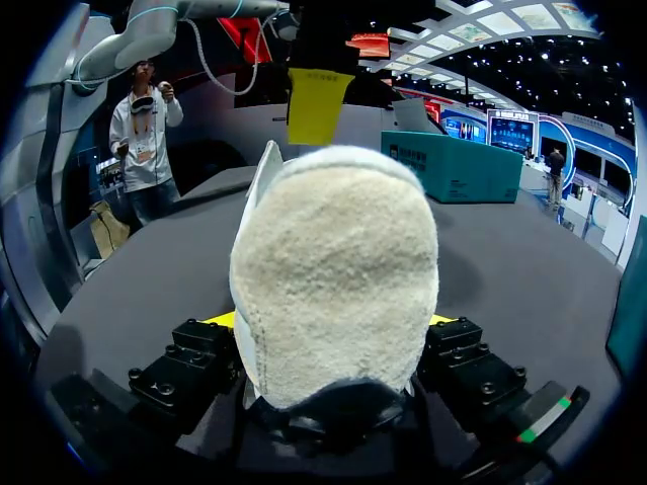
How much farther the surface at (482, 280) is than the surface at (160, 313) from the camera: 1 in.
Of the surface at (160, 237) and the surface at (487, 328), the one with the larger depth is the surface at (160, 237).
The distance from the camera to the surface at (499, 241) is 10 in.
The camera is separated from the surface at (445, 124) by 157 in.
